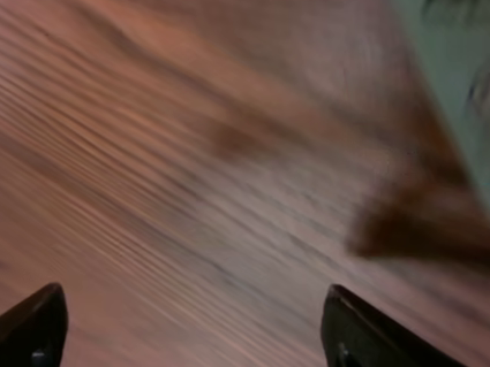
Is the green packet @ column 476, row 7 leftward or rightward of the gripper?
Right, as far as I can tell.

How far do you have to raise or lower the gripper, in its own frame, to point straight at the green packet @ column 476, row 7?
You'd move 2.7 inches up.

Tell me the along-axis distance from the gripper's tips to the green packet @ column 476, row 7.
0.3 inches in the pointing direction.

